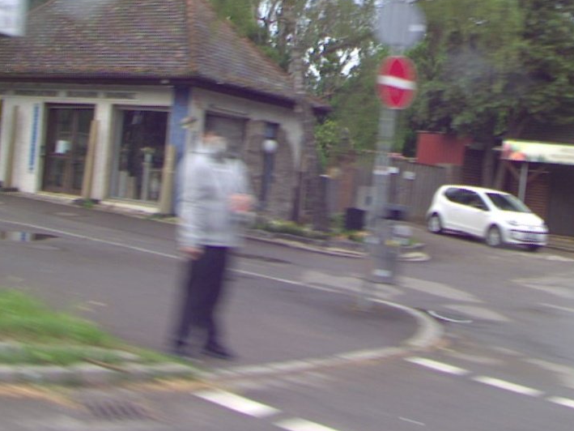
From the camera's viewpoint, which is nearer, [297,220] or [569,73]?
[297,220]

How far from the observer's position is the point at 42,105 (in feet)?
70.8

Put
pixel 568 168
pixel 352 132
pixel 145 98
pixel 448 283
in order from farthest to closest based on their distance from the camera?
pixel 568 168 → pixel 145 98 → pixel 352 132 → pixel 448 283

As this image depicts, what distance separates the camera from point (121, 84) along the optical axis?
20.0m

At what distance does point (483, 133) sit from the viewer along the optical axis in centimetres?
2600

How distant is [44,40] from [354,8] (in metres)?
10.2

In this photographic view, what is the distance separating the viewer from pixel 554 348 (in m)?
8.79

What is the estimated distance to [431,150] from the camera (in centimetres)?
2843

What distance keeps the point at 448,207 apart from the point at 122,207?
906 centimetres

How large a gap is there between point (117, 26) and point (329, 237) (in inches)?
370

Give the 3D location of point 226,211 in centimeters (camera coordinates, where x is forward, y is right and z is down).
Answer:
(603, -45, -3)

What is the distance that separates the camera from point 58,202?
2017 cm

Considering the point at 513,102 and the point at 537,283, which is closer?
the point at 537,283

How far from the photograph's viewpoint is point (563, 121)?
24.4 m

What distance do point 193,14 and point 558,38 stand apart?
36.6 feet

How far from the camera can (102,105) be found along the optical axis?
20.4m

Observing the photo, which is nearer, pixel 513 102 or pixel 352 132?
pixel 352 132

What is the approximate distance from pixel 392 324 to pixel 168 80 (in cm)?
1160

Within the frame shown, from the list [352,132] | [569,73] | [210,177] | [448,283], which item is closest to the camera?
[210,177]

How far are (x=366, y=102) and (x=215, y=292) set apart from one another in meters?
10.7

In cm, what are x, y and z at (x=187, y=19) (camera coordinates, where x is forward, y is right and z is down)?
(2081, -258, -494)

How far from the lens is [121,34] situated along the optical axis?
21430 millimetres

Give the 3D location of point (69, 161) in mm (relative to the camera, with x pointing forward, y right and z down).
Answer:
(21903, -5871, -1415)
